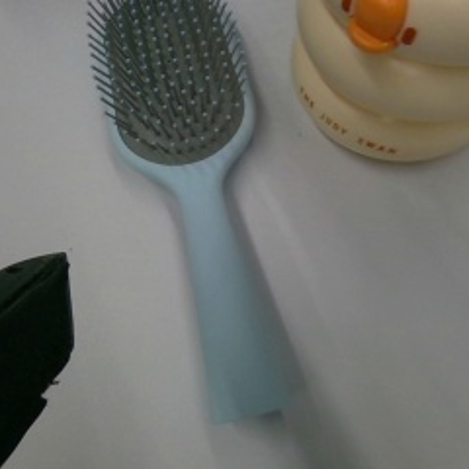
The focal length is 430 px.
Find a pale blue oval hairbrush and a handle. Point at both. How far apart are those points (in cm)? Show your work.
Pale blue oval hairbrush: pixel (170, 77), depth ≈ 19.8 cm
Handle: pixel (241, 335), depth ≈ 16.2 cm
Gap in the image plane ≈ 11.6 cm
Depth gap = 19.8 − 16.2 = 3.6 cm
Total distance = √(gap in the image plane² + depth gap²) = √(11.6² + 3.6²) = 12.1 cm
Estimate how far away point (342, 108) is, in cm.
18.4
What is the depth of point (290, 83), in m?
0.227
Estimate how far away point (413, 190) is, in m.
0.204
